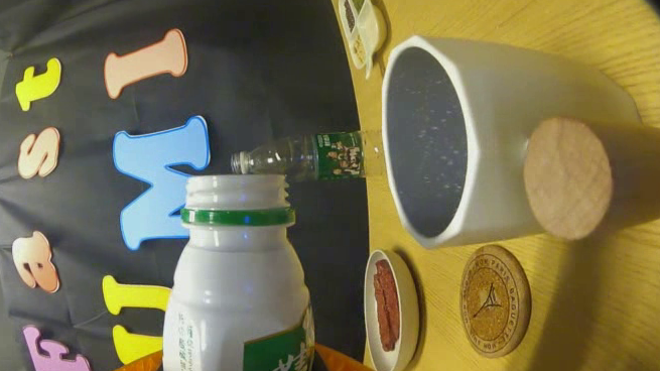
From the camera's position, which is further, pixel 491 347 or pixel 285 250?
pixel 491 347

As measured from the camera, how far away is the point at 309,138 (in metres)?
0.41

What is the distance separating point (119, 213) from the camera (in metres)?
0.74

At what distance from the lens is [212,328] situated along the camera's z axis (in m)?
0.08

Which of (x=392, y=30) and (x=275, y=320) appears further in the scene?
(x=392, y=30)

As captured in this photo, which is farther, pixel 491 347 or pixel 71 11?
pixel 71 11

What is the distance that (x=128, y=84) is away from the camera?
755mm

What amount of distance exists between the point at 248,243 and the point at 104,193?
86.4 cm

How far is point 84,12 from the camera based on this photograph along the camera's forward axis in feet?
2.21

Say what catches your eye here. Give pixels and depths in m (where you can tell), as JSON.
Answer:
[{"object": "small clear bottle", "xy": [302, 156]}, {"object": "white cup", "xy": [479, 147]}, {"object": "small white dish", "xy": [392, 313]}, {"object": "round cork-coloured disc", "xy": [567, 176]}, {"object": "white bottle", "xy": [237, 349], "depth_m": 0.084}, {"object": "round cork coaster", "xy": [495, 301], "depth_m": 0.191}]

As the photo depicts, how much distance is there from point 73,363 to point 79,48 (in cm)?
120.1

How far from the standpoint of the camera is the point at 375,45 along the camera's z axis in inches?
17.61

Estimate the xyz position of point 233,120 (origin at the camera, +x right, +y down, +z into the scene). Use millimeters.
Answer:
(-226, -185, 763)

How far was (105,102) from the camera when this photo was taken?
2.459 ft

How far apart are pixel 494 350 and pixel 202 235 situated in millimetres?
203

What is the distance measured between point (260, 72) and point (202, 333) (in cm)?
79.4

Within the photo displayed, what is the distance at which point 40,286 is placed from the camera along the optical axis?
0.70 m

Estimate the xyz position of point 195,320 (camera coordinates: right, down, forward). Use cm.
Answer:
(-3.8, 4.6, 8.4)
